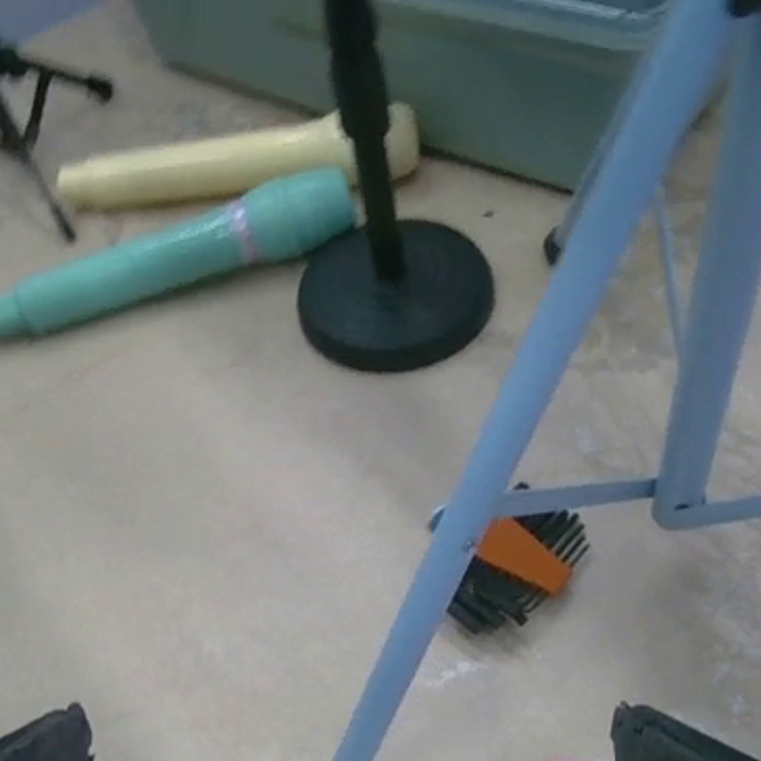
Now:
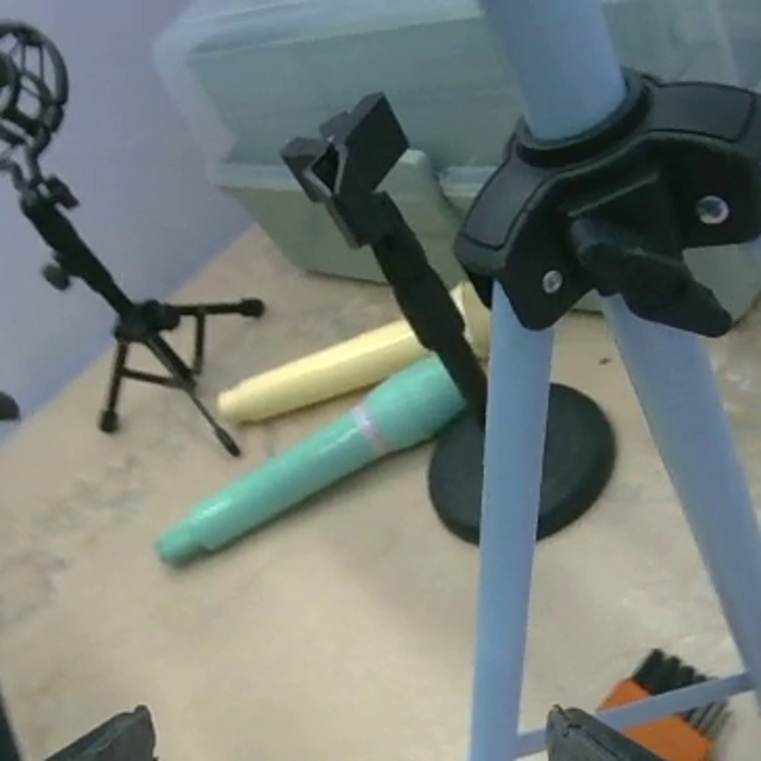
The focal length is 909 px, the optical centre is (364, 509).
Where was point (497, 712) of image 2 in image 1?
[478, 455]
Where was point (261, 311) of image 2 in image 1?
[110, 94]
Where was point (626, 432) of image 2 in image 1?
[505, 282]
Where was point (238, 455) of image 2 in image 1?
[72, 241]
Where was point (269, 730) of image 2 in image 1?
[97, 525]
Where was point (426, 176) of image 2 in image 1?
out of view
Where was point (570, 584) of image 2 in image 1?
[440, 416]
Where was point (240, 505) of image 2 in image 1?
[81, 289]
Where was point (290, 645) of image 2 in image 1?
[126, 442]
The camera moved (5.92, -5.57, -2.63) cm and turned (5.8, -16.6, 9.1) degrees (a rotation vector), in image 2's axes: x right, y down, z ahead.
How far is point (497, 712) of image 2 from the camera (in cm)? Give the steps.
Same point in image 1: (478, 455)
Lens distortion: small
Without the rotation = (478, 455) rotated by (-5.8, 16.6, -9.1) degrees = (759, 506)
Shift in x = 759 - 497 = 262 px
Pixels from centre = 759 - 364 = 395 px
Depth = (focal length × move right - pixels from centre × move ahead) / shift = (909 × 5.92 - 395 × (-2.63)) / 262 = (5381.28 - (-1038.85)) / 262 = 6420.13 / 262 = 24.5 cm
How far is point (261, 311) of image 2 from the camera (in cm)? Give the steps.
Same point in image 1: (110, 94)
Lens distortion: small
Without the rotation = (110, 94) rotated by (-5.8, 16.6, -9.1) degrees = (333, 237)
Shift in y = 237 - 311 = -74 px
Pixels from centre = 237 - 509 = -272 px
Depth = (focal length × move down - pixels from centre × move ahead) / shift = (909 × (-5.57) - (-272) × (-2.63)) / (-74) = (-5063.13 - 715.36) / (-74) = -5778.49 / (-74) = 78.1 cm
